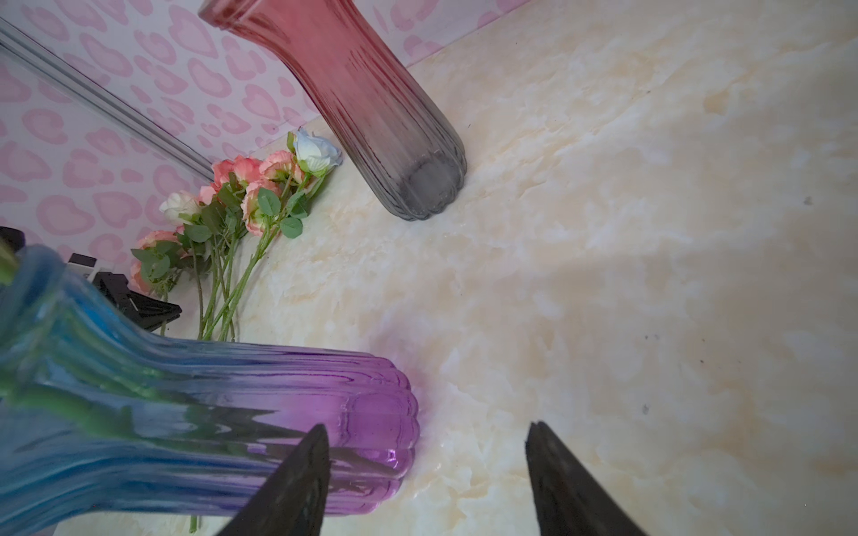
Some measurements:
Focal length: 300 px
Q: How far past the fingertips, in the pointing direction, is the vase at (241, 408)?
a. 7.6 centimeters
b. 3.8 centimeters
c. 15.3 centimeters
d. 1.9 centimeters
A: b
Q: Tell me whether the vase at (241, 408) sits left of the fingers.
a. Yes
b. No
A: a
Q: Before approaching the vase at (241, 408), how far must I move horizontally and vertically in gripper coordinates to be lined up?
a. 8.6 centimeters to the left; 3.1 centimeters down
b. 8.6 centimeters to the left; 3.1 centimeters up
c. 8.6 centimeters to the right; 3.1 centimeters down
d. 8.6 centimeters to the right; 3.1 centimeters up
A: a
